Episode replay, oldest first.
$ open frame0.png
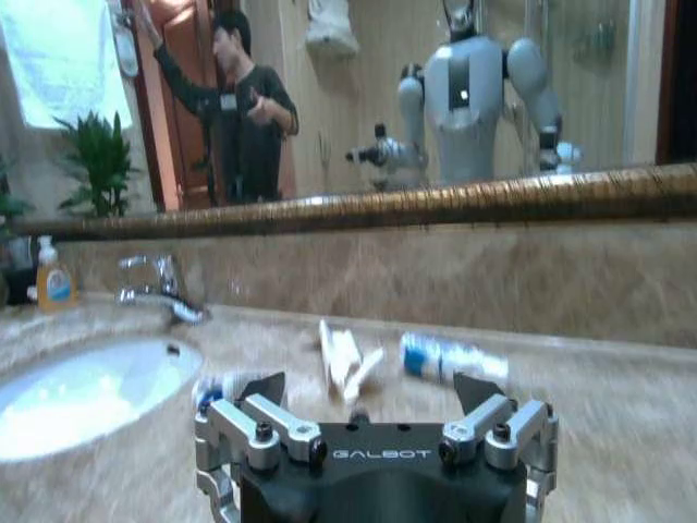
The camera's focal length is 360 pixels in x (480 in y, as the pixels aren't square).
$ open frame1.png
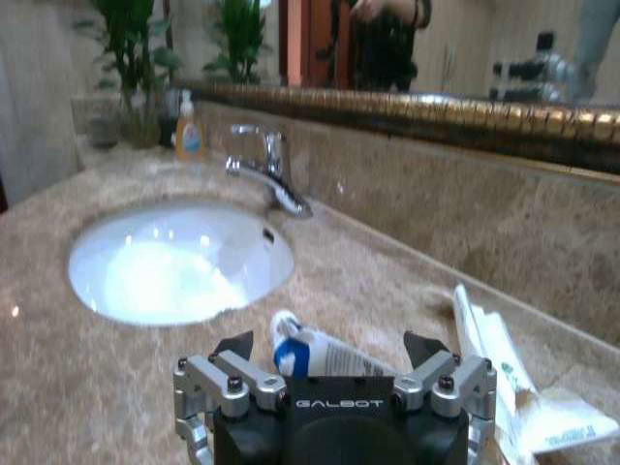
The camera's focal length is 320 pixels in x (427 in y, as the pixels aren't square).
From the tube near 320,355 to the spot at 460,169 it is 29.2 cm.
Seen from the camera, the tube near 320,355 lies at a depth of 25.6 cm.
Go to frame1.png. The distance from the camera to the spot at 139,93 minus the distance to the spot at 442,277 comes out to 66.8 cm.
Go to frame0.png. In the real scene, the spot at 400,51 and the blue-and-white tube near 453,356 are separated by 217.9 cm, point to point.
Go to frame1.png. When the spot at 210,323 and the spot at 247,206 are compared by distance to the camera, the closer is the spot at 210,323.
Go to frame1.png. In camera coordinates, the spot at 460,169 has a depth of 42.3 cm.
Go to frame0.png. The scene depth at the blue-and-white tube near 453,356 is 44.5 cm.
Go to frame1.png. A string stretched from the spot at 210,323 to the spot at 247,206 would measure 35.5 cm.
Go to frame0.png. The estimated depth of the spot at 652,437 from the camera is 33.8 cm.
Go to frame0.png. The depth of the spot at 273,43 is 233.9 cm.
